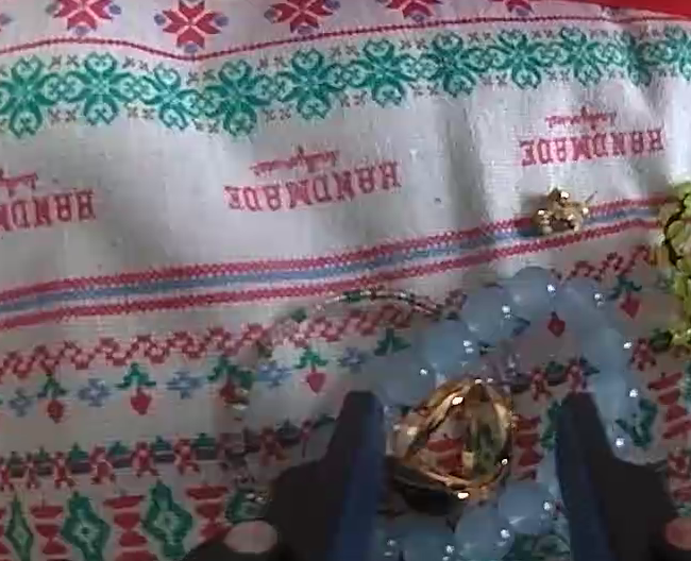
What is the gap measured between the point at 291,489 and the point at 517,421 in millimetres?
60

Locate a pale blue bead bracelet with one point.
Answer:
[494,326]

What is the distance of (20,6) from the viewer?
0.134 m

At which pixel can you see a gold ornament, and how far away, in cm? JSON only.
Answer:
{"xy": [457, 438], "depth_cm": 13.0}

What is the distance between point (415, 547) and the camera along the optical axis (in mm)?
126

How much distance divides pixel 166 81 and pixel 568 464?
117mm

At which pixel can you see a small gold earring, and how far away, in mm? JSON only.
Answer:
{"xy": [560, 215], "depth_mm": 146}

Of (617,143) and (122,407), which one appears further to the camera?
(617,143)

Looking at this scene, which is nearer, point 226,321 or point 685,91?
point 226,321

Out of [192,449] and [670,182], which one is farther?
[670,182]

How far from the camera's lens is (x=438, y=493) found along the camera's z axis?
0.406 ft

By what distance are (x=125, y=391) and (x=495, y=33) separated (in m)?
0.121

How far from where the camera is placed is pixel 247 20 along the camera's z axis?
0.154 m

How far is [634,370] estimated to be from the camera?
0.453 ft

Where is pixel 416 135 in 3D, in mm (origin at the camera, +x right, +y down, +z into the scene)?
(16, -33, 146)

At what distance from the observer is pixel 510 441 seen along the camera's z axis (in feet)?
0.433

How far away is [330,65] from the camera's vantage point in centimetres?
14.8

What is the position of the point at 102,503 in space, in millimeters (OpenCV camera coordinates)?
(-51, 45, 123)

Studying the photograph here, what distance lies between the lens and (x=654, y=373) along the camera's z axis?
0.455 ft

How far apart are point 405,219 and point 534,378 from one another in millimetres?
45
